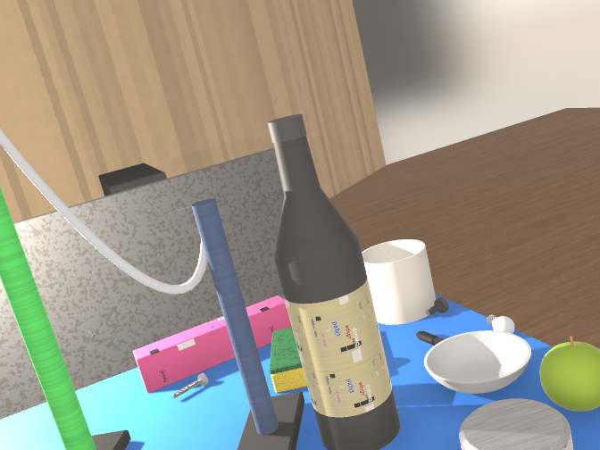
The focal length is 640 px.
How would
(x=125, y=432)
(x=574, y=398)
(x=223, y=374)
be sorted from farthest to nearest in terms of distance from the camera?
(x=223, y=374)
(x=125, y=432)
(x=574, y=398)

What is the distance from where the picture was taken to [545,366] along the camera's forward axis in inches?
21.83

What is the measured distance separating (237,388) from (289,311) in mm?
230

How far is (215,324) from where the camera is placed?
0.832 m

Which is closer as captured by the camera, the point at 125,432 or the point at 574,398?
the point at 574,398

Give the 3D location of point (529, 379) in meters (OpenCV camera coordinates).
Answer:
(0.224, 0.150, 0.621)

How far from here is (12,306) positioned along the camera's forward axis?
604 mm

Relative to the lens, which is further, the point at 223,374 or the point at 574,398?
the point at 223,374

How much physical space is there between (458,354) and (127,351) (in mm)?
684

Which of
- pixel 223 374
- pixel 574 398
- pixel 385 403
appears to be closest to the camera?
pixel 574 398

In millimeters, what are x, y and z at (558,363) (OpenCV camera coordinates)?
(220, 118, 542)

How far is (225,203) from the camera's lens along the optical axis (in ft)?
3.882

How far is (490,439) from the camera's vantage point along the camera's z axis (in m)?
0.492

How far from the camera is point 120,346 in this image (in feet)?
3.786

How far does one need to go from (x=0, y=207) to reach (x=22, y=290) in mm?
78

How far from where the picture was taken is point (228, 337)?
82.5 centimetres

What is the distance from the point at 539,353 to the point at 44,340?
19.41 inches

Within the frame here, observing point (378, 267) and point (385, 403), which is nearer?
point (385, 403)

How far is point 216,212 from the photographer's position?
0.565 meters

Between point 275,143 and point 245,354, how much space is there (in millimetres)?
199

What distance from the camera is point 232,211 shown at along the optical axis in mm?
1191

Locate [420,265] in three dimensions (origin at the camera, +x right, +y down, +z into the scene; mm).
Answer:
(150, 51, 799)

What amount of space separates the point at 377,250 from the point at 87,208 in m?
0.520
